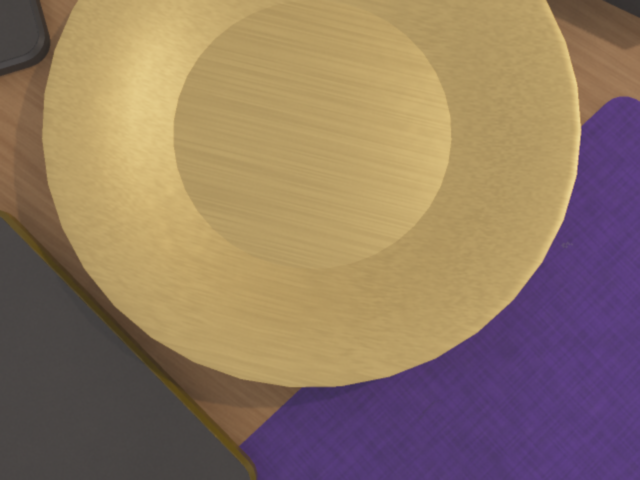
Kindly provide the distance between the plate at pixel x=311, y=173 and the spot at pixel x=124, y=375. Measure in millimetres.
=> My estimate is 107 mm.
Kindly provide the distance between the spot at pixel x=283, y=66 and the spot at pixel x=553, y=40. Measure in millimetres.
=> My estimate is 107 mm.
Kindly provide the distance between the spot at pixel x=82, y=38 and the spot at pixel x=184, y=87. Measure in millimetres.
=> My estimate is 42 mm.
Kindly provide the distance between the spot at pixel x=342, y=80 and the spot at pixel x=546, y=158. Measure in millimetres.
=> My estimate is 87 mm.
Looking at this photo, what's the depth of the plate at pixel x=311, y=173? Measure in millimetres.
=> The plate at pixel x=311, y=173 sits about 223 mm away.
Work out how far the spot at pixel x=546, y=158 is from the camera's viewpoint. Measure in millimetres.
=> 206 mm.
How far is the spot at pixel x=82, y=38 from me, looking through this camera? Measure in millimetres.
=> The depth is 211 mm.
What's the z-distance of the spot at pixel x=124, y=375 from the camera? Measure in millimetres.
=> Roughly 208 mm from the viewpoint.
